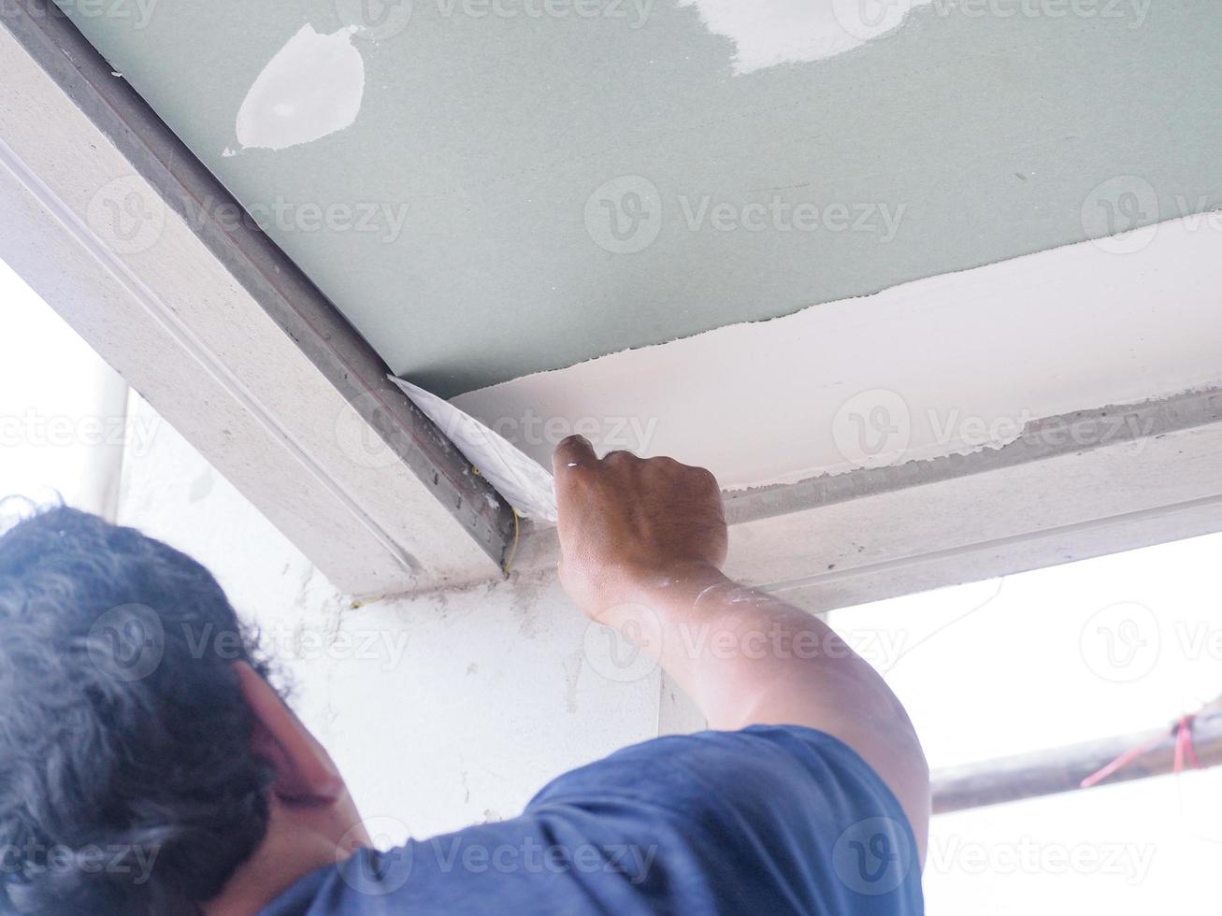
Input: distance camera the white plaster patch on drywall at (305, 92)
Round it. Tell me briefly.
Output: Approximately 2.1 m.
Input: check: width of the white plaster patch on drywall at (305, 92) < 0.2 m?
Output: Yes
